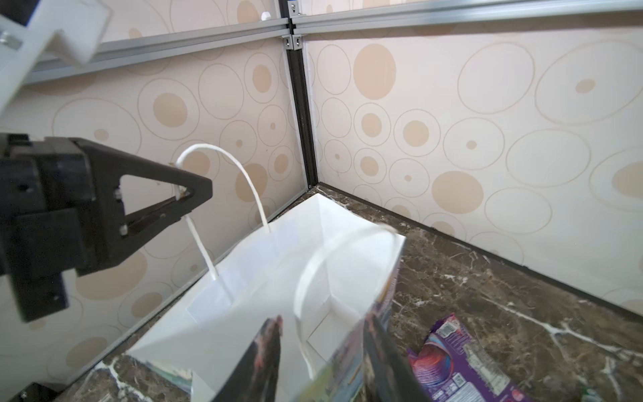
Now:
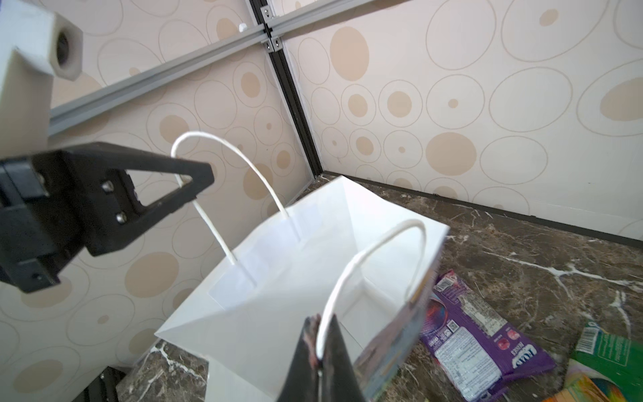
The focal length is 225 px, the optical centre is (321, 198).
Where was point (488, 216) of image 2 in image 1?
[486, 260]
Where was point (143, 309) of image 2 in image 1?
[93, 313]
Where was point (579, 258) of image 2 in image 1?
[571, 318]
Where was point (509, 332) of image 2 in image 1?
[513, 391]
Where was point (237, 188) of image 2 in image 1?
[228, 186]
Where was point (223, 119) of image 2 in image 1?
[227, 110]
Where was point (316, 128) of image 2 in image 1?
[320, 138]
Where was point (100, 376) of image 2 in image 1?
[21, 394]
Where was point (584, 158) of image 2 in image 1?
[586, 223]
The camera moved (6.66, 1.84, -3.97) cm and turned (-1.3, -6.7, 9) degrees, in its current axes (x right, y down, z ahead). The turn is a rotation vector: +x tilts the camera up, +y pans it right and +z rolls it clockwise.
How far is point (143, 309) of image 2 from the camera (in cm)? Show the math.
Same point in image 1: (93, 313)
Lens distortion: small, but non-square pixels can throw off triangulation
Depth ≈ 52.7 cm
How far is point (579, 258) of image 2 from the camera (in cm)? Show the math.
Same point in image 1: (571, 318)
Lens distortion: small, but non-square pixels can throw off triangulation
Depth ≈ 37.8 cm
